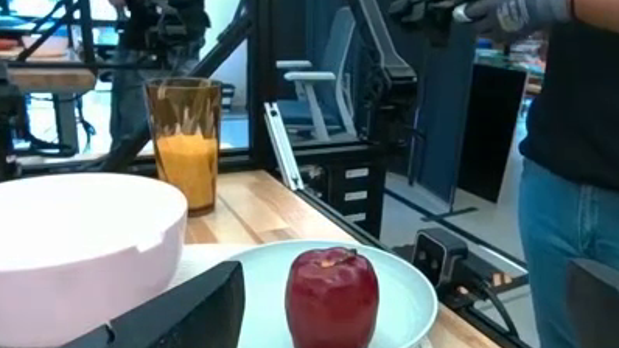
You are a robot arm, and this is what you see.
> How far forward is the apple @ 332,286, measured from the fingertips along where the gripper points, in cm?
around 18.9 centimeters
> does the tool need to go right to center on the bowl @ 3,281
nope
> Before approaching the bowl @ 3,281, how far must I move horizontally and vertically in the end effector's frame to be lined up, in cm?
left 22.2 centimeters / down 9.3 centimeters
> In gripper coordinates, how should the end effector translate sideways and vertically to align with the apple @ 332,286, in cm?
left 2.8 centimeters / down 11.0 centimeters
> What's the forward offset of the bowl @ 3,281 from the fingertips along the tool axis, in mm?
around 164 millimeters
